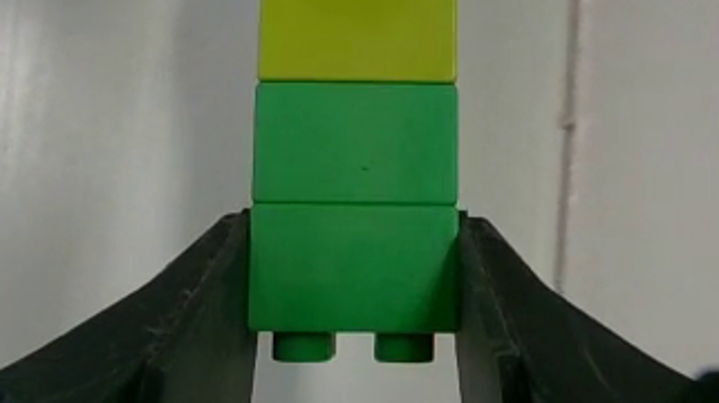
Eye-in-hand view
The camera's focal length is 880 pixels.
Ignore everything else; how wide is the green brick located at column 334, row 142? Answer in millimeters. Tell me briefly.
Looks like 19 millimetres.
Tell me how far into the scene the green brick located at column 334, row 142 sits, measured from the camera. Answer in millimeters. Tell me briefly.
136 millimetres from the camera.
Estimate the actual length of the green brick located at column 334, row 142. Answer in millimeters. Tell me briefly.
I'd put the green brick located at column 334, row 142 at 31 millimetres.
